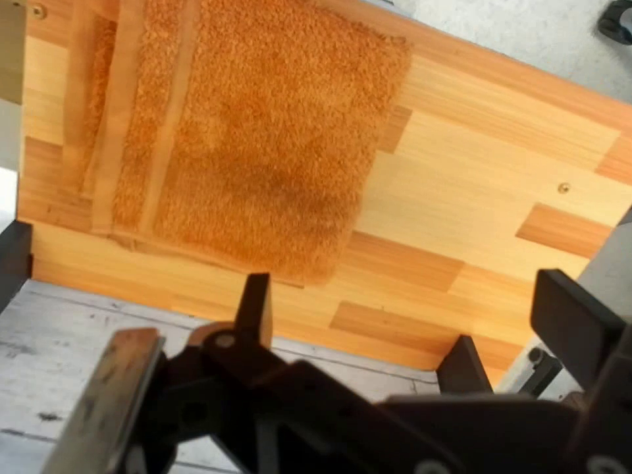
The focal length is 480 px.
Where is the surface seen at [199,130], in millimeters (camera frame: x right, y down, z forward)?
(-72, -66, 299)

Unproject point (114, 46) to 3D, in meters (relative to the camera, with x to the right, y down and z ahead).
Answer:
(-0.114, -0.108, 0.276)

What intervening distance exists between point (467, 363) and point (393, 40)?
24.0cm

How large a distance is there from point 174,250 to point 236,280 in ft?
0.157

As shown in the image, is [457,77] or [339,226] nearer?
[457,77]

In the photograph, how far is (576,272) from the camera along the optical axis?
35.2 centimetres

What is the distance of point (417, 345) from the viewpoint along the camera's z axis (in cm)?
38.6

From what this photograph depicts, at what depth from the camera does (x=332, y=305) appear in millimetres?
364

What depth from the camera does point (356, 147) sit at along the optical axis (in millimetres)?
304

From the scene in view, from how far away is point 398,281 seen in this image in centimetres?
35.4

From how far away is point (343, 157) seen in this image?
1.005 feet

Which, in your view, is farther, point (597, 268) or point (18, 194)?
point (597, 268)

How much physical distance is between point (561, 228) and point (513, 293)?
6.0 cm

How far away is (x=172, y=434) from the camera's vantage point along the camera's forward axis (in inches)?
4.01

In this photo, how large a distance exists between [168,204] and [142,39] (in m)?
0.102

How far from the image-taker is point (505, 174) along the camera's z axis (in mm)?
313

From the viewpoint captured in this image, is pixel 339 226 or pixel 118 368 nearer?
pixel 118 368

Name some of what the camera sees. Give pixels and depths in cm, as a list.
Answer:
- orange cloth (274, 131): 30.0 cm
- wood counter (471, 197): 32.1 cm
